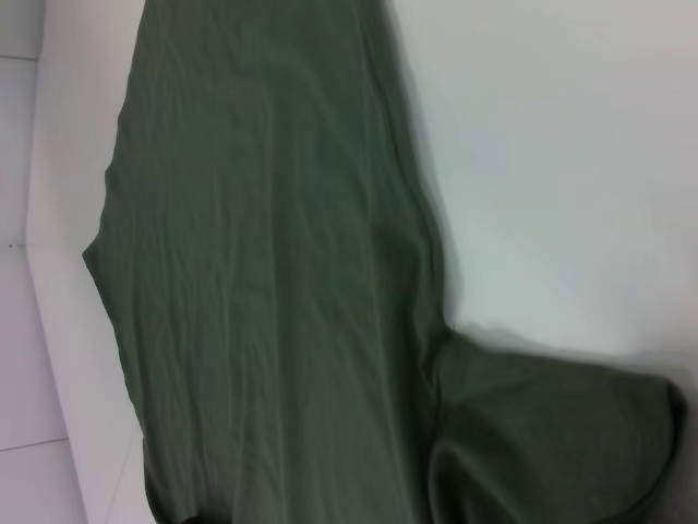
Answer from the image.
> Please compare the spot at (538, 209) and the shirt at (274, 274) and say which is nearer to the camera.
spot at (538, 209)
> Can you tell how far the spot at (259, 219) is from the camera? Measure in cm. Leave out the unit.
40.2
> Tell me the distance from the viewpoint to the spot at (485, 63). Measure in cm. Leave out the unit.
23.8
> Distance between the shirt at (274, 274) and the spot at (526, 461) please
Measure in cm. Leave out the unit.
20.0
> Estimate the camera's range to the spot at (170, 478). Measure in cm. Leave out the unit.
58.2
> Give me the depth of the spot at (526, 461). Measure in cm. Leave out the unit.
22.9
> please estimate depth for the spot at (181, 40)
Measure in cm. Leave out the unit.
48.9
